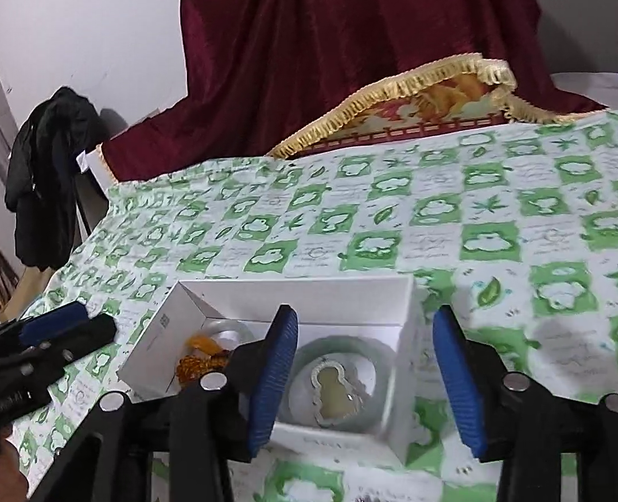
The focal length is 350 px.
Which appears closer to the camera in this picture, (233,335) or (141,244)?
(233,335)

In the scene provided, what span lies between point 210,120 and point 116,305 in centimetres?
28.0

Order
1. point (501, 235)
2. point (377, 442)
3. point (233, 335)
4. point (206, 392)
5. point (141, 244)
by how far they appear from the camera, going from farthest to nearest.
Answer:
point (141, 244), point (233, 335), point (501, 235), point (377, 442), point (206, 392)

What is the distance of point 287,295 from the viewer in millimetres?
229

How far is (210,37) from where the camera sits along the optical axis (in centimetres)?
40.6

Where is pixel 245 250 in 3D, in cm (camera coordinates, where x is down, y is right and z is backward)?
(0.0, -6.3, -34.7)

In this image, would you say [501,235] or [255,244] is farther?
[255,244]

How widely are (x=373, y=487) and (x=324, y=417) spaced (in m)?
0.049

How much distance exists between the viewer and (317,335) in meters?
0.233

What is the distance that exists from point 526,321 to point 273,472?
0.169 metres

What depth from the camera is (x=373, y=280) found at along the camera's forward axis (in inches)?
7.65

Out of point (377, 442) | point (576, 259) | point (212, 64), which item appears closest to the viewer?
point (377, 442)

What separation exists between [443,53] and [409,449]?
0.382 metres

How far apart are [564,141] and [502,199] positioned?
12.5 centimetres

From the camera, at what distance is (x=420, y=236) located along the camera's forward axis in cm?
26.7

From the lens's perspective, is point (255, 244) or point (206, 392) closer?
point (206, 392)

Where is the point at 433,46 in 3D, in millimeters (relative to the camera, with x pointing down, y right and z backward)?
(-229, 132, -327)

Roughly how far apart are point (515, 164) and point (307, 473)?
308 mm

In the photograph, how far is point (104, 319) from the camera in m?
0.177

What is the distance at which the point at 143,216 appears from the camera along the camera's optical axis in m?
0.554

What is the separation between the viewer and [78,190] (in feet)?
3.159

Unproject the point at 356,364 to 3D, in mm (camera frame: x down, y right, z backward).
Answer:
(69, 27, -203)

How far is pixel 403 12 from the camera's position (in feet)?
1.024
